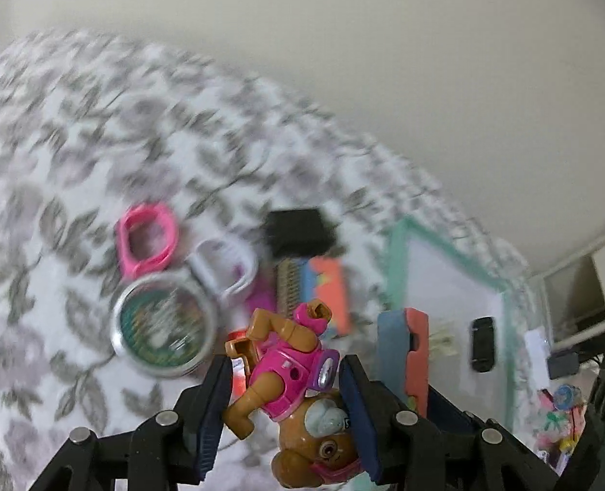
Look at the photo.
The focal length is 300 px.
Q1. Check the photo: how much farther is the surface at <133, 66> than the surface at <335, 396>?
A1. around 9.8 in

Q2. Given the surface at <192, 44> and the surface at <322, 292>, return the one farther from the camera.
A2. the surface at <192, 44>

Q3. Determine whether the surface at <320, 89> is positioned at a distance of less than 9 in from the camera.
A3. no

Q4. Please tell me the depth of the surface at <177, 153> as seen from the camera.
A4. around 11.4 in

